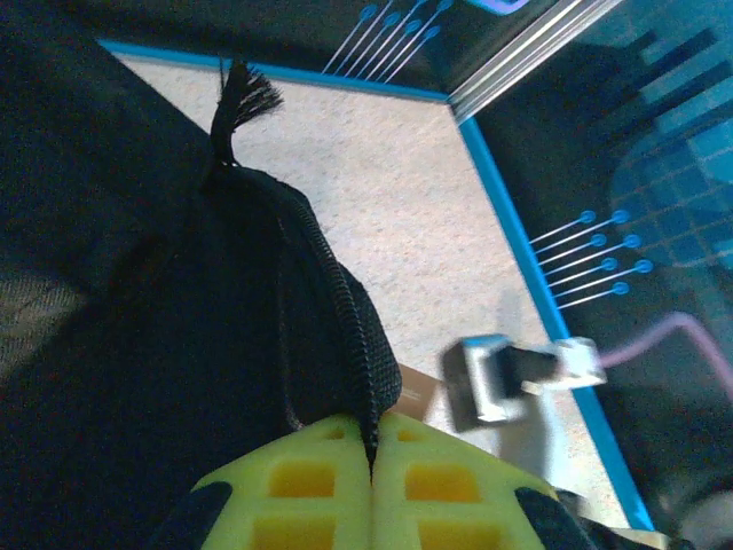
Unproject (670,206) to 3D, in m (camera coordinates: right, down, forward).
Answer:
(0.387, -0.086, 0.561)

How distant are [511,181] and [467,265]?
0.219m

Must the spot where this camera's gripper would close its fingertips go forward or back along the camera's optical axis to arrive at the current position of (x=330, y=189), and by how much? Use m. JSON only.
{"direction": "forward", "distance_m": 0.377}

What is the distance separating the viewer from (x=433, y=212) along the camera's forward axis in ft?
1.858

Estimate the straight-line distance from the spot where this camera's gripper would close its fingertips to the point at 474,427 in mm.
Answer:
125

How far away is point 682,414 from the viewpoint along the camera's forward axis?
598 millimetres

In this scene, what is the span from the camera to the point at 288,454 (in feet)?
0.236

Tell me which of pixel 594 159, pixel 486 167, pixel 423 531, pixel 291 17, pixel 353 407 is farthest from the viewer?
pixel 486 167

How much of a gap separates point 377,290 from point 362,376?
376 mm

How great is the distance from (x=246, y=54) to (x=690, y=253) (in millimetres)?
580

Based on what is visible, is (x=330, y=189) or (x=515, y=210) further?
(x=515, y=210)

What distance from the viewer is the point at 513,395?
193 millimetres

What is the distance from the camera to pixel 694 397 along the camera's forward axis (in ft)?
1.910

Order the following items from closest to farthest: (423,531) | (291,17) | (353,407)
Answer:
1. (423,531)
2. (353,407)
3. (291,17)

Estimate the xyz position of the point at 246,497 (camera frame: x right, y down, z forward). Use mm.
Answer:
(-16, 30, 60)

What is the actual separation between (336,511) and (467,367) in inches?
6.21

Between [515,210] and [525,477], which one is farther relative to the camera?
[515,210]

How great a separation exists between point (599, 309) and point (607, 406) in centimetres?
15.0

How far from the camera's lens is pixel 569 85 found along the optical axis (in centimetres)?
61.8

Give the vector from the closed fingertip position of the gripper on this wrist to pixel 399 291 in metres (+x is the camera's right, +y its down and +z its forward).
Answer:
(0.034, -0.016, 0.387)

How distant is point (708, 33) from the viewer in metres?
0.505

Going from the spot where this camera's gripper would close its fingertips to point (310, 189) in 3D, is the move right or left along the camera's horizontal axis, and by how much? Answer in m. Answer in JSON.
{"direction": "left", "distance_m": 0.058}

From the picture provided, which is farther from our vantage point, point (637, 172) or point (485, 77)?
point (485, 77)

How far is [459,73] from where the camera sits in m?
0.671

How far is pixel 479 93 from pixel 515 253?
0.256 m

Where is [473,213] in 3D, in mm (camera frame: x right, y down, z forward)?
(149, -84, 621)

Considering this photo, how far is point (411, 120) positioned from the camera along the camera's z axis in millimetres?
611
